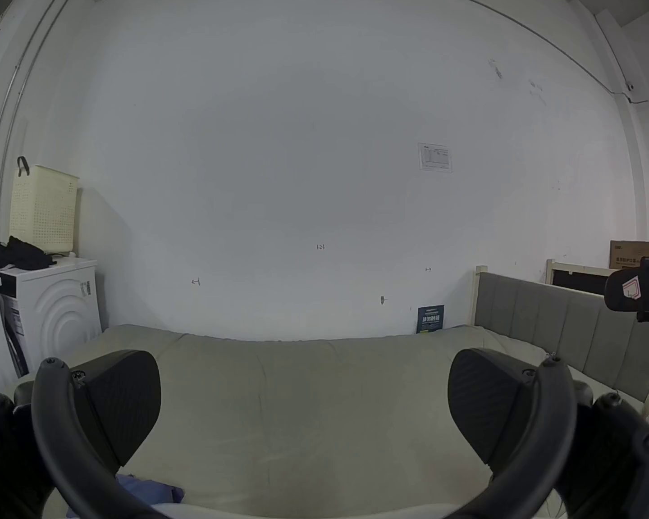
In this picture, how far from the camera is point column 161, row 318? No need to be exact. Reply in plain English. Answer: In this image, the depth of point column 161, row 318 is roughly 1.21 m.
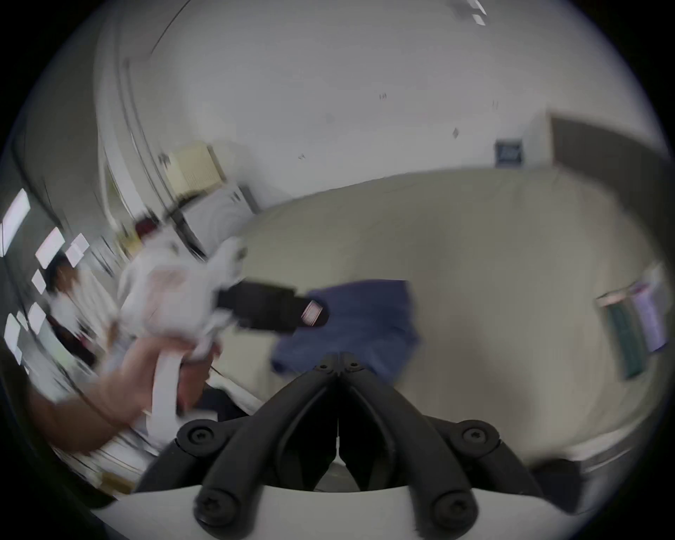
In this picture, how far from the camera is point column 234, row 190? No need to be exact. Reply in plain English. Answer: In this image, the depth of point column 234, row 190 is roughly 1.36 m.
